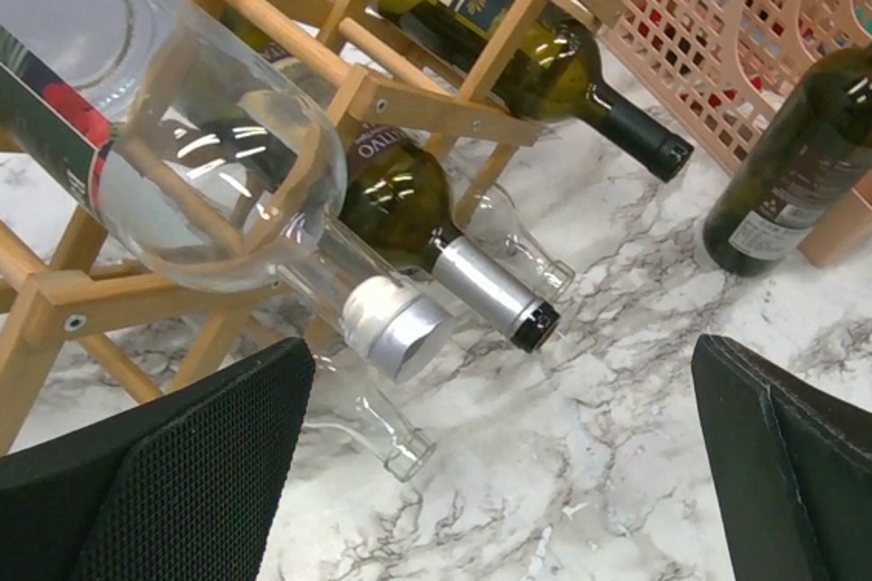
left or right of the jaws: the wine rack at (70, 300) Left.
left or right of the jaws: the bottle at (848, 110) Right.
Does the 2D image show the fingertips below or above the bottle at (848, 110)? Below.
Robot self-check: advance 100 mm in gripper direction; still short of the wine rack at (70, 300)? No.
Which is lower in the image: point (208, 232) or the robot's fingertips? The robot's fingertips.
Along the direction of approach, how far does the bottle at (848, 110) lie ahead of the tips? About 0.258 m.
